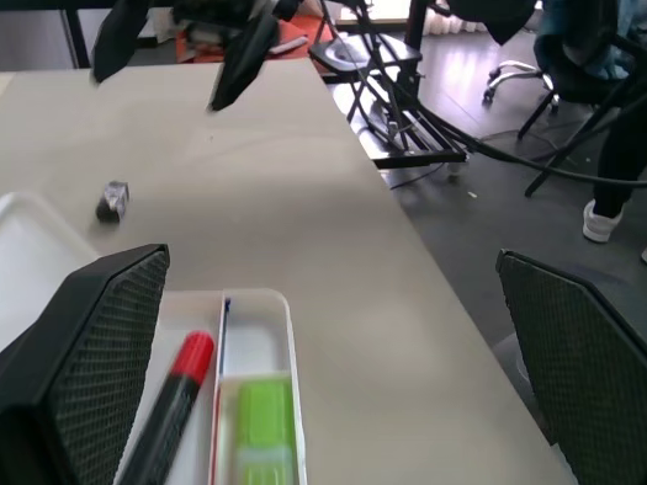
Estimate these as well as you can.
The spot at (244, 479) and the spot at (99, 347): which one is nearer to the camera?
Should be the spot at (99, 347).
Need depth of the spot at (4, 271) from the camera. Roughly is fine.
The spot at (4, 271) sits about 19 centimetres away.
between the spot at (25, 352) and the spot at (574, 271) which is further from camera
The spot at (574, 271), it's more distant.
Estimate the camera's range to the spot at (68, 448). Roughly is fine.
Around 6 centimetres.
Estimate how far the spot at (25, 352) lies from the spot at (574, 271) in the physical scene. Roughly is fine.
They're about 8 centimetres apart.
